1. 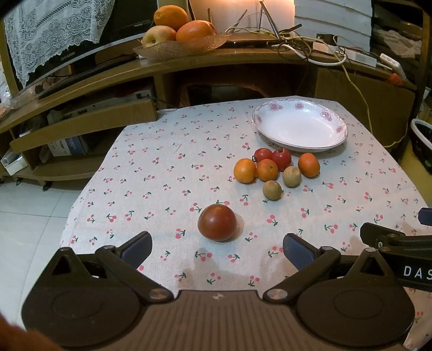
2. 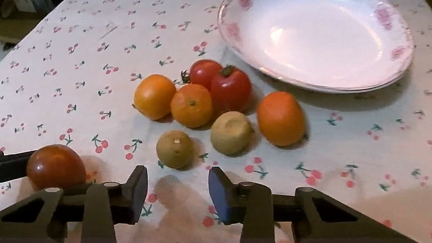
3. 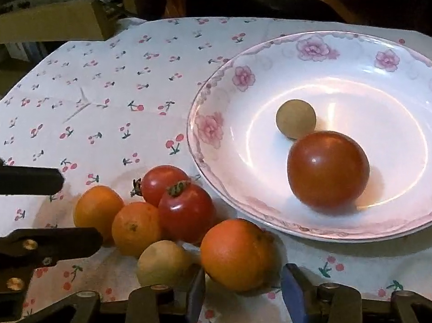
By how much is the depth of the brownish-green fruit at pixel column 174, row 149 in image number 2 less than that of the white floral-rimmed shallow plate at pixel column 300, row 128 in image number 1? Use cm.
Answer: 18.7 cm.
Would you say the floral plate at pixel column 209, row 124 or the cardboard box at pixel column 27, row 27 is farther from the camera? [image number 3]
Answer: The cardboard box.
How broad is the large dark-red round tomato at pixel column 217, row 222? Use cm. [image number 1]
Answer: Approximately 4.2 cm.
